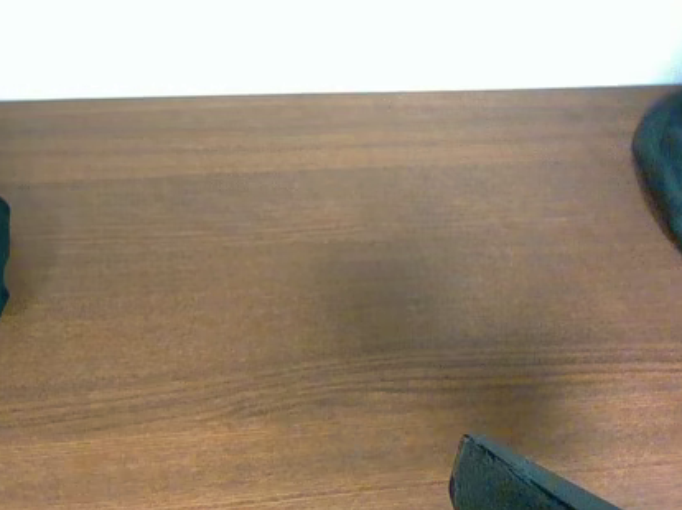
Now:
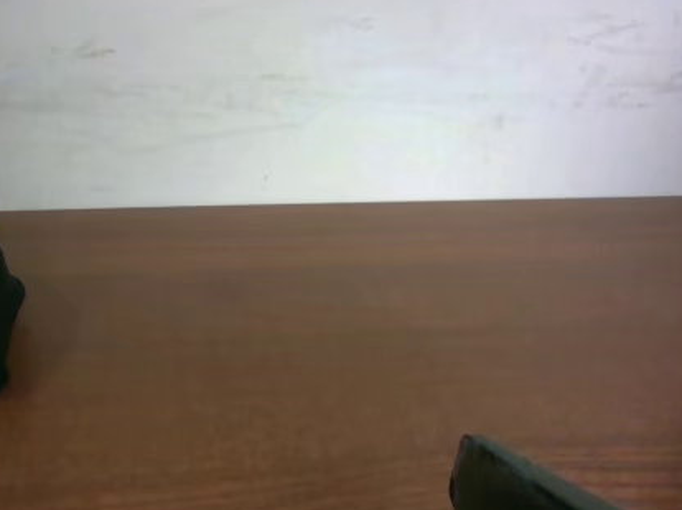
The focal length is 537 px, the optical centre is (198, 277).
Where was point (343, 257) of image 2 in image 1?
[291, 159]
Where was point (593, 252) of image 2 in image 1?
[512, 153]
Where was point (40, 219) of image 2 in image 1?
[10, 111]
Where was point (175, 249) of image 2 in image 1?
[140, 150]
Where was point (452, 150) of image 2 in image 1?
[409, 38]
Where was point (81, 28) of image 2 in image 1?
out of view
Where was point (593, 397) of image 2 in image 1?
[461, 304]
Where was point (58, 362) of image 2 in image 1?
[46, 277]
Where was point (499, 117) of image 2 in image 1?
[459, 6]
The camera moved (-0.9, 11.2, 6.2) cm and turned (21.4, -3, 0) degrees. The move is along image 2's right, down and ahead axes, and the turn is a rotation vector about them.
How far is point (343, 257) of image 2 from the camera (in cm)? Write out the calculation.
In image 1: (291, 159)
Lens distortion: small
Without the rotation = (291, 159) rotated by (-21.4, 3, 0) degrees = (319, 362)
Disparity in y = 362 − 257 = 105 px
Pixels from centre = 362 − 277 = 85 px
Depth = (focal length × move down − pixels from centre × move ahead) / disparity = (537 × 11.2 − 85 × 6.2) / 105 = (6014.4 − 527) / 105 = 5487.4 / 105 = 52.3 cm
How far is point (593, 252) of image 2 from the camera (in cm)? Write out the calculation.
In image 1: (512, 153)
Lens distortion: small
Without the rotation = (512, 153) rotated by (-21.4, 3, 0) degrees = (546, 356)
Disparity in y = 356 − 252 = 104 px
Pixels from centre = 356 − 277 = 79 px
Depth = (focal length × move down − pixels from centre × move ahead) / disparity = (537 × 11.2 − 79 × 6.2) / 104 = (6014.4 − 489.8) / 104 = 5524.6 / 104 = 53.1 cm
